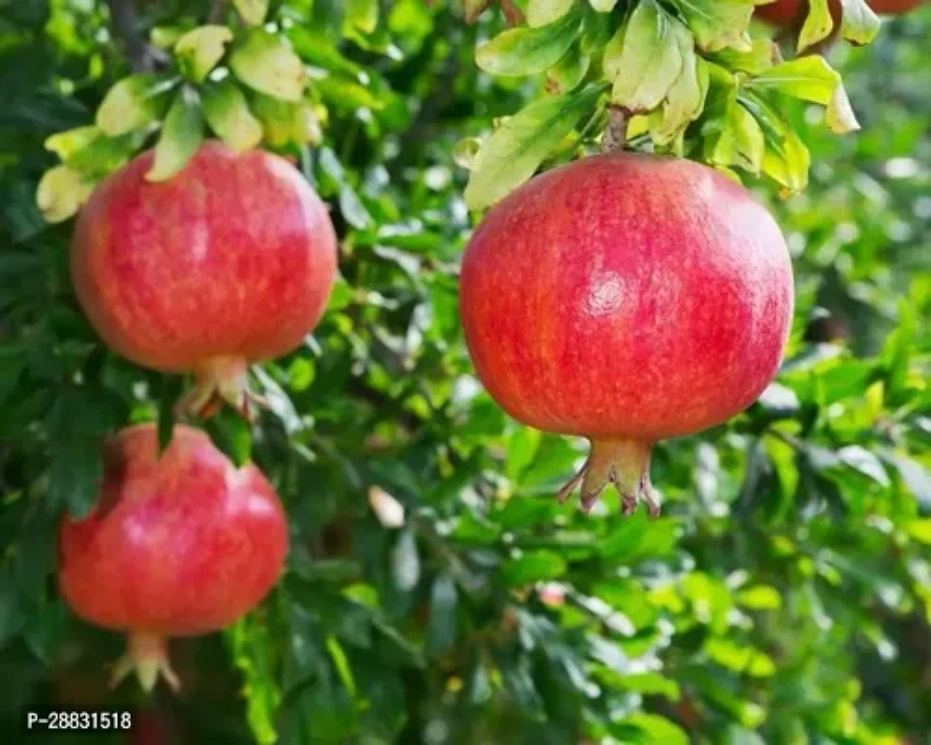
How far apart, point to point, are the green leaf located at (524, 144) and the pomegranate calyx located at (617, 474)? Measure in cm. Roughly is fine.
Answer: 10 cm
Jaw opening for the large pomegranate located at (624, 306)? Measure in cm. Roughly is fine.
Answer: 9 cm
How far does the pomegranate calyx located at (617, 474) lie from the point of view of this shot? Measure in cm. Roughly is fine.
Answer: 75 cm
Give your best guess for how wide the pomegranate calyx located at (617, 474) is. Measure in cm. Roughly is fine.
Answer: 3 cm
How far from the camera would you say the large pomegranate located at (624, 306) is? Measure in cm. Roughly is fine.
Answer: 70 cm
